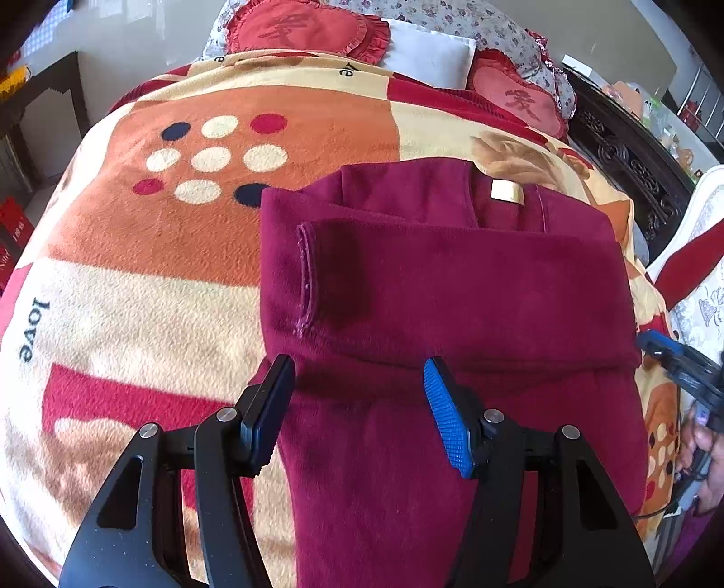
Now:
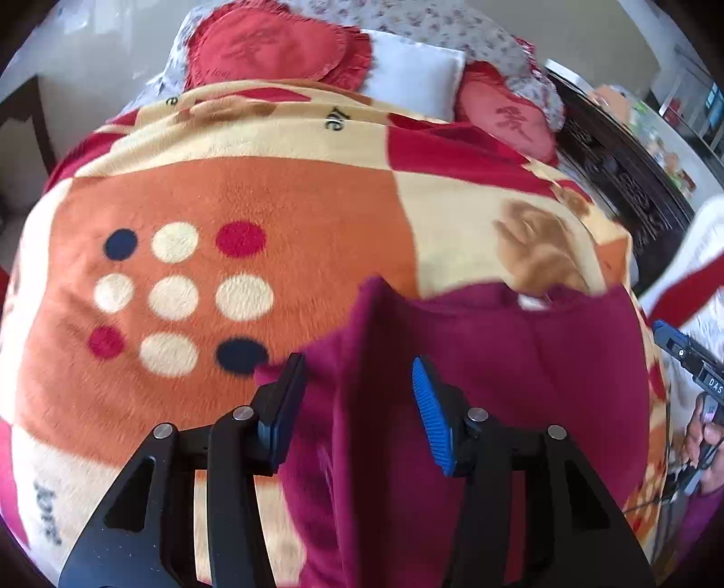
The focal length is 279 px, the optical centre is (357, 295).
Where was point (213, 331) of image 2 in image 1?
[237, 178]
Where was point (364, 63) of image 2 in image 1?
[383, 45]
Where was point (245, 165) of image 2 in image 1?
[277, 89]
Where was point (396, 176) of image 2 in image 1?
[392, 103]
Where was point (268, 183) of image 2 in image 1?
[293, 98]
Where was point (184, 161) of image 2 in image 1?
[231, 88]
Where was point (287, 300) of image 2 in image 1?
[296, 160]
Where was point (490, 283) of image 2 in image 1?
[460, 160]
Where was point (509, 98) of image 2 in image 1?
[519, 83]
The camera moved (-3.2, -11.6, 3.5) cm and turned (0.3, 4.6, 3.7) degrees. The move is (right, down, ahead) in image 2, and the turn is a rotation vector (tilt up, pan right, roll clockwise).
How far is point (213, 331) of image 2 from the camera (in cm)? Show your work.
Match in image 1: (237, 178)
Lens distortion: too large to triangulate
Estimated depth ~ 16.4 cm
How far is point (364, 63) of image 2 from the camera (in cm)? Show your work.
Match in image 1: (383, 45)
Lens distortion: too large to triangulate
Estimated depth ~ 44.8 cm
